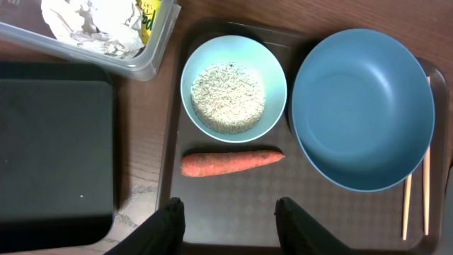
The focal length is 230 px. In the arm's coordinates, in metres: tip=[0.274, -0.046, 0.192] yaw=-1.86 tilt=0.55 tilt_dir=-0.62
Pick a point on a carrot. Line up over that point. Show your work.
Carrot: pixel (202, 165)
Going straight down, the gripper lands at: (197, 166)
Error right in the picture ≈ 0.005 m
Error up in the picture ≈ 0.001 m
Picture right, in the arm's axes = (cos(yaw), sin(yaw)) = (cos(-1.86), sin(-1.86)) = (-0.285, -0.958)
Picture up, in the arm's axes = (-sin(yaw), cos(yaw)) = (0.958, -0.285)
Move = error right × picture right + error up × picture up = 0.005 × (-0.285, -0.958) + 0.001 × (0.958, -0.285) = (0.000, -0.005) m
Goal = tip + move = (0.274, -0.046) + (0.000, -0.005) = (0.274, -0.051) m
Distance to move = √(0.000² + (-0.005)²) = 0.005 m
Lined up before moving (within 0.02 m)? 0.005 < 0.02, so yes
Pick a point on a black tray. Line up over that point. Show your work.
Black tray: pixel (228, 200)
Going straight down, the gripper lands at: (197, 166)
Error right in the picture ≈ 0.042 m
Error up in the picture ≈ -0.048 m
Picture right, in the arm's axes = (cos(yaw), sin(yaw)) = (cos(-1.86), sin(-1.86)) = (-0.285, -0.958)
Picture up, in the arm's axes = (-sin(yaw), cos(yaw)) = (0.958, -0.285)
Move = error right × picture right + error up × picture up = 0.042 × (-0.285, -0.958) + (-0.048) × (0.958, -0.285) = (-0.058, -0.027) m
Goal = tip + move = (0.274, -0.046) + (-0.058, -0.027) = (0.216, -0.073) m
Distance to move = √((-0.058)² + (-0.027)²) = 0.064 m
Lined up before moving (within 0.02 m)? 0.064 ≥ 0.02, so no
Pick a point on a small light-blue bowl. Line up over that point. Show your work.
Small light-blue bowl: pixel (230, 49)
Going straight down, the gripper lands at: (197, 166)
Error right in the picture ≈ 0.036 m
Error up in the picture ≈ 0.139 m
Picture right, in the arm's axes = (cos(yaw), sin(yaw)) = (cos(-1.86), sin(-1.86)) = (-0.285, -0.958)
Picture up, in the arm's axes = (-sin(yaw), cos(yaw)) = (0.958, -0.285)
Move = error right × picture right + error up × picture up = 0.036 × (-0.285, -0.958) + 0.139 × (0.958, -0.285) = (0.123, -0.074) m
Goal = tip + move = (0.274, -0.046) + (0.123, -0.074) = (0.397, -0.120) m
Distance to move = √(0.123² + (-0.074)²) = 0.144 m
Lined up before moving (within 0.02 m)? 0.144 ≥ 0.02, so no
